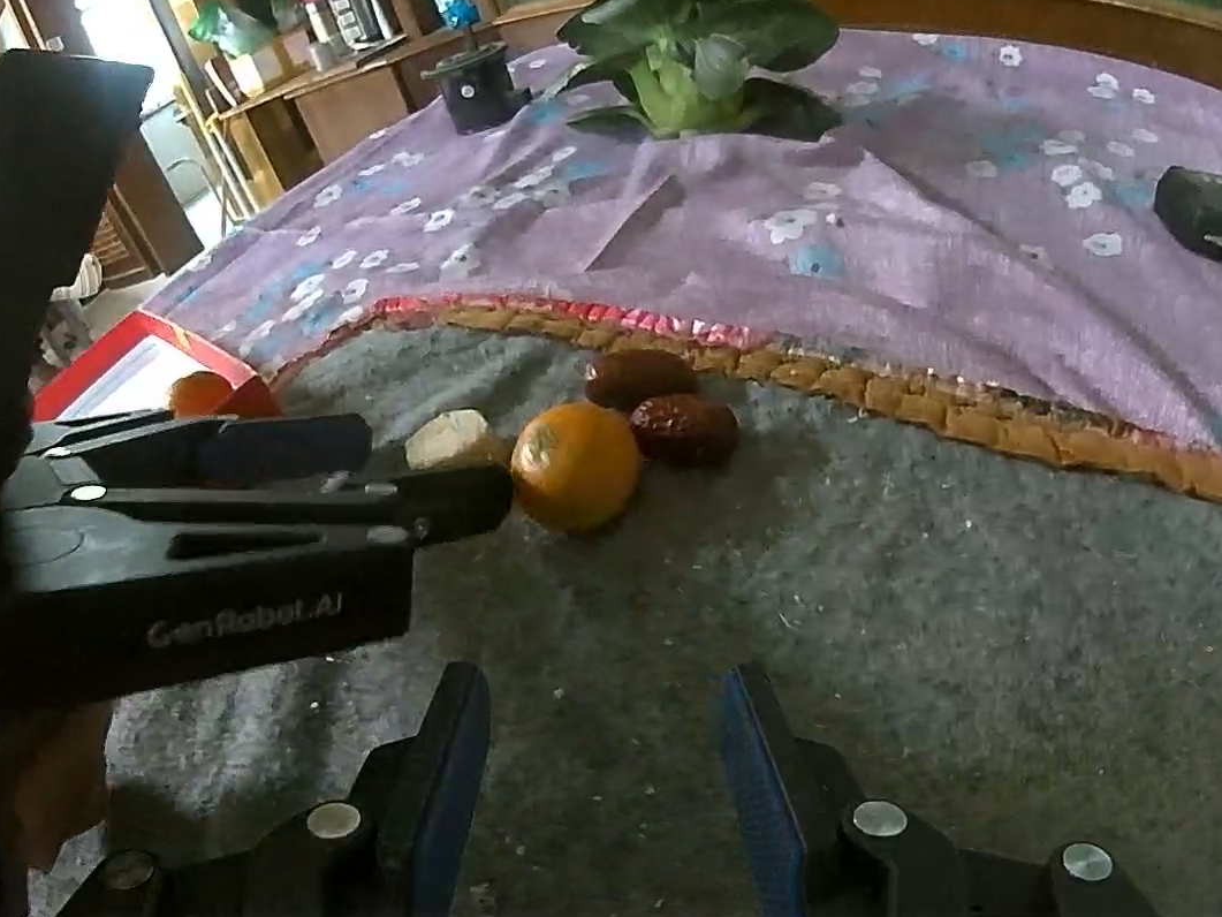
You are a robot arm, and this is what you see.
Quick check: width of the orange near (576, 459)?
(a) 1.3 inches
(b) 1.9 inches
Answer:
(a)
